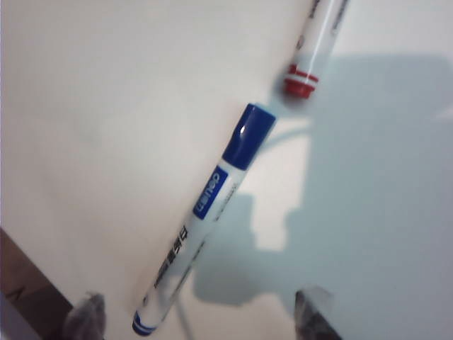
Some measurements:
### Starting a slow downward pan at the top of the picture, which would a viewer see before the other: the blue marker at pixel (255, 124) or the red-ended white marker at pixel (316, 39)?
The red-ended white marker.

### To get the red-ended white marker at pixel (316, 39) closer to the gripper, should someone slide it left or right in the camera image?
Left.

